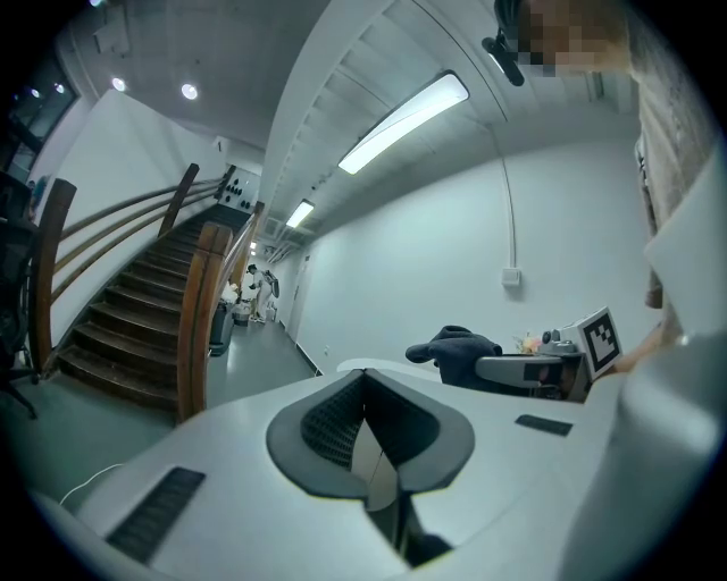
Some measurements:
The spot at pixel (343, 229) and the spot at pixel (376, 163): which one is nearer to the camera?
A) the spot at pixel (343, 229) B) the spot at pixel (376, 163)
B

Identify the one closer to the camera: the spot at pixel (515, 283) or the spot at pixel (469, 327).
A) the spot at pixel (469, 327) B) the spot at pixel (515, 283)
B

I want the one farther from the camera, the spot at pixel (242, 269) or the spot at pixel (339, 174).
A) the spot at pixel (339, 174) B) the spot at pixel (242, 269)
B

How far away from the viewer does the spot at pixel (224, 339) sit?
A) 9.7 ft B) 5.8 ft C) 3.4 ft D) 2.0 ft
B

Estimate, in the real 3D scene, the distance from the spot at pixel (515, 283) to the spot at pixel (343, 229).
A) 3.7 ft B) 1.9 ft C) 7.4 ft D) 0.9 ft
C

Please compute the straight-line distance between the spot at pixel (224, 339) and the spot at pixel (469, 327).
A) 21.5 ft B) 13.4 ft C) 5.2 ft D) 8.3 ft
D

